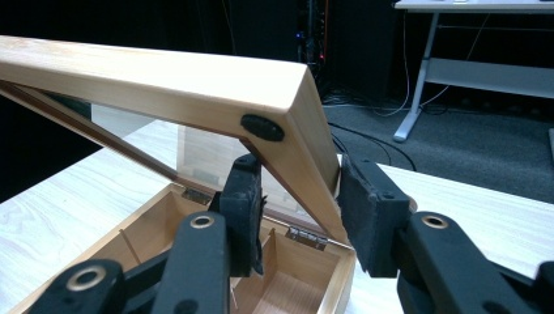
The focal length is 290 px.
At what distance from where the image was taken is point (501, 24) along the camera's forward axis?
4.881 ft

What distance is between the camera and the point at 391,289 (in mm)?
298

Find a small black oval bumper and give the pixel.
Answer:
[261, 128]

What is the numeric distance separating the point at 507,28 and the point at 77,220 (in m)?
1.99

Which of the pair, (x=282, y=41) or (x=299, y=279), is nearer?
(x=299, y=279)

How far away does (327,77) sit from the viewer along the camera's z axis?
7.121 ft

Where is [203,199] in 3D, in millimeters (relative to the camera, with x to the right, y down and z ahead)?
(-82, 48, 318)

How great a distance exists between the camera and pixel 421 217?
0.226 feet

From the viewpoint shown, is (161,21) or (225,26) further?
(225,26)

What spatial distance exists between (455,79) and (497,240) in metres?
1.68

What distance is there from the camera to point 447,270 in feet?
0.17

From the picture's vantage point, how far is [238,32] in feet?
5.01

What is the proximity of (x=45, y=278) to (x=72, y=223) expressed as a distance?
0.09m

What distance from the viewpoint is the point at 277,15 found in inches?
60.64

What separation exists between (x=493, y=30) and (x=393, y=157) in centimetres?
85.6

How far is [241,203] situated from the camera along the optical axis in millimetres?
72

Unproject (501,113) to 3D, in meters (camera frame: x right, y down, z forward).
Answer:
(1.546, -0.300, 1.939)

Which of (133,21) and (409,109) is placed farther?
(409,109)
